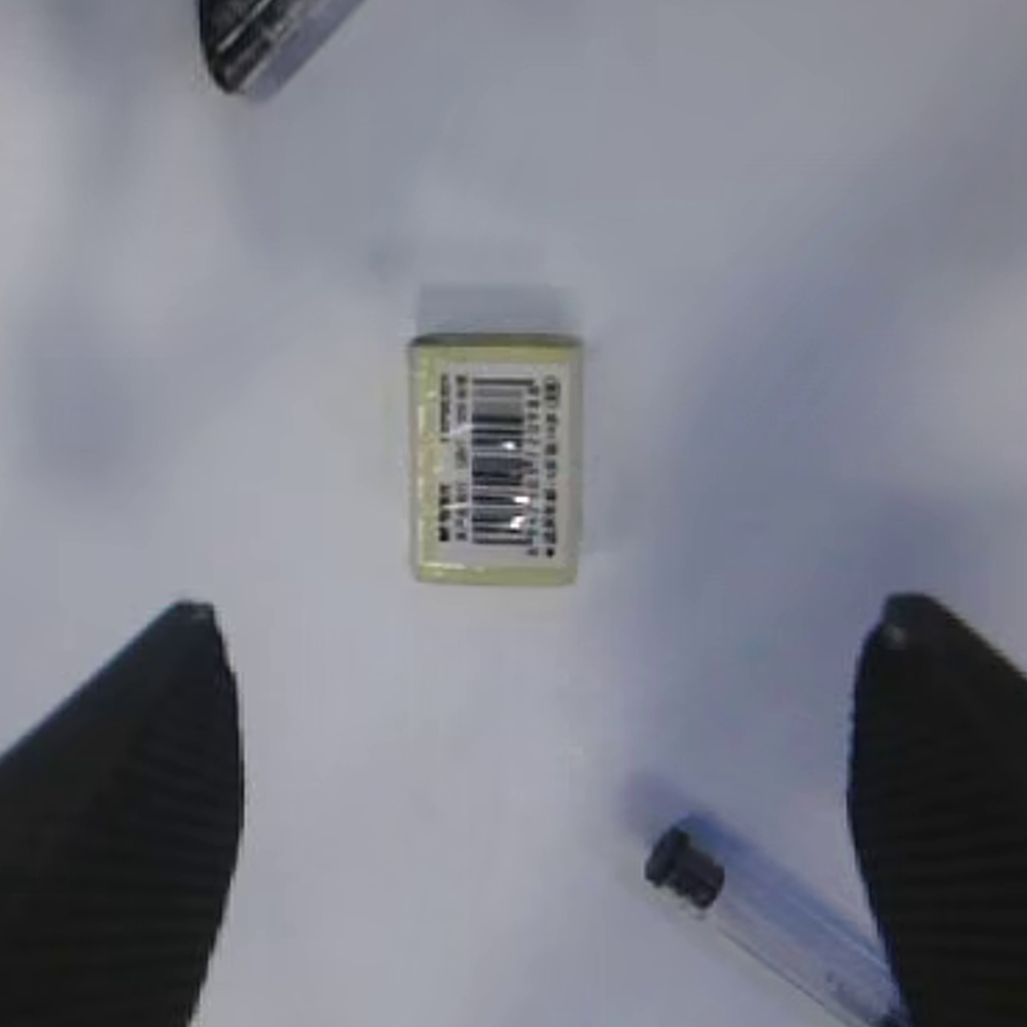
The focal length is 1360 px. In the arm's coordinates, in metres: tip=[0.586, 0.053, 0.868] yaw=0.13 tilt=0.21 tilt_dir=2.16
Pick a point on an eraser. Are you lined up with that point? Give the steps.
Eraser: at (495, 456)
Where the gripper would land: (572, 449)
Gap right in the image ≈ -0.009 m
Gap up in the image ≈ -0.001 m
Image right, in the arm's axes = (cos(yaw), sin(yaw)) = (cos(0.13), sin(0.13)) = (0.992, 0.130)
Image up, in the arm's axes = (-sin(yaw), cos(yaw)) = (-0.130, 0.992)
Move = gap right × image right + gap up × image up = -0.009 × (0.992, 0.130) + (-0.001) × (-0.130, 0.992) = (-0.009, -0.002) m
New position = tip + move = (0.586, 0.053) + (-0.009, -0.002) = (0.577, 0.051) m
Length of the move = √((-0.009)² + (-0.002)²) = 0.009 m
Lined up (within 0.02 m)? 0.009 < 0.02, so yes
